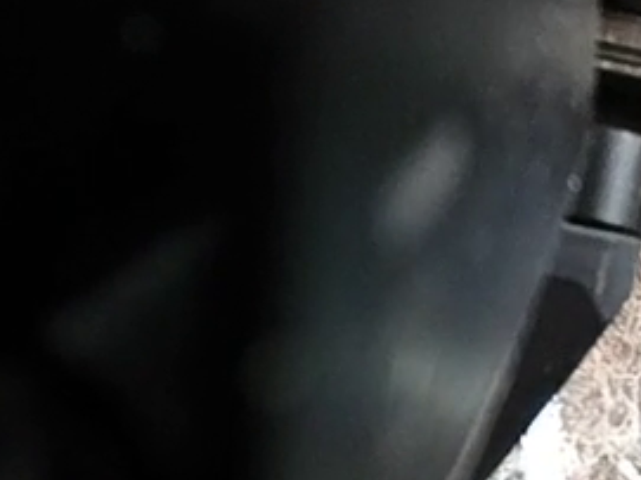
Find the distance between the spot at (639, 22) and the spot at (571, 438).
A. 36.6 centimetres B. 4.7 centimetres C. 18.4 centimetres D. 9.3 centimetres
C.
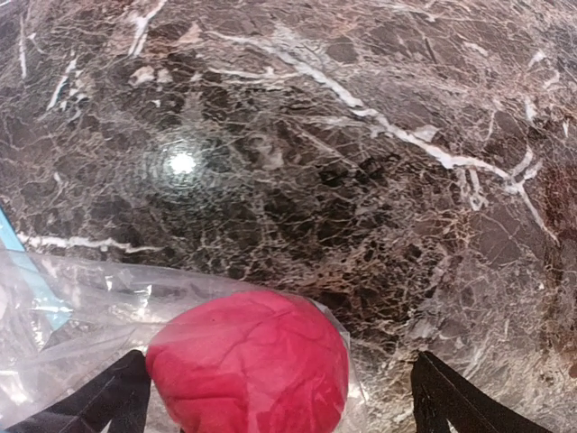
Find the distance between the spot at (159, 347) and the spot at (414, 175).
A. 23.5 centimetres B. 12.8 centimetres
B.
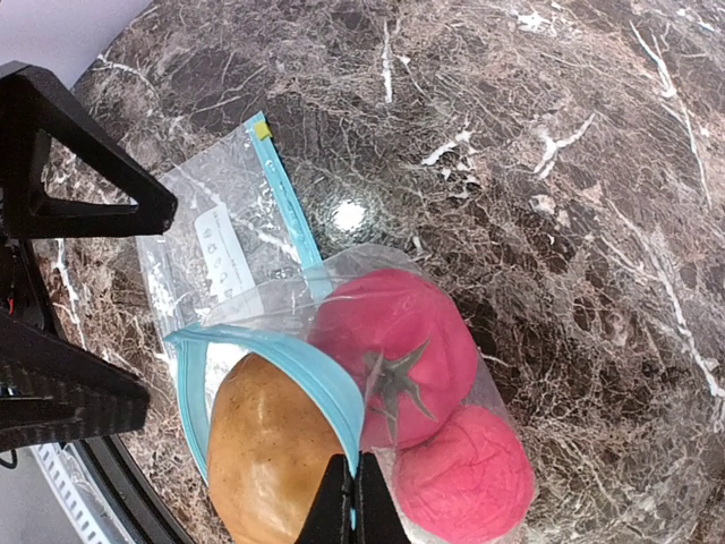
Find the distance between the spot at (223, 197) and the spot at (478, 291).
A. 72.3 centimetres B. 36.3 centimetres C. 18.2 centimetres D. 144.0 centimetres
C.
